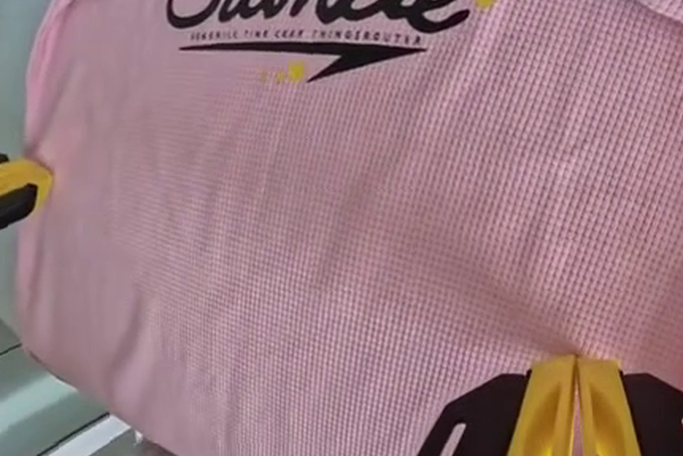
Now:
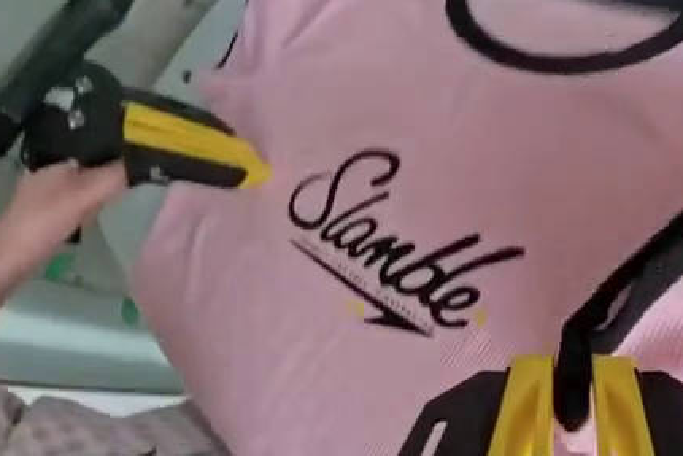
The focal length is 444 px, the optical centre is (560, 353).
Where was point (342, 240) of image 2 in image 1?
[251, 5]
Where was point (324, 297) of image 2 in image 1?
[249, 83]
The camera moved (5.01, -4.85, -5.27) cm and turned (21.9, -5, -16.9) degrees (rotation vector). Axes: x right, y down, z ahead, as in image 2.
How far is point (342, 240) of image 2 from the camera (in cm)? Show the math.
Same point in image 1: (251, 5)
Lens distortion: too large to triangulate
Depth by eye ~ 23.0 cm
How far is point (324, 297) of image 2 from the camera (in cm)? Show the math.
Same point in image 1: (249, 83)
Lens distortion: too large to triangulate
Depth by eye ~ 23.2 cm
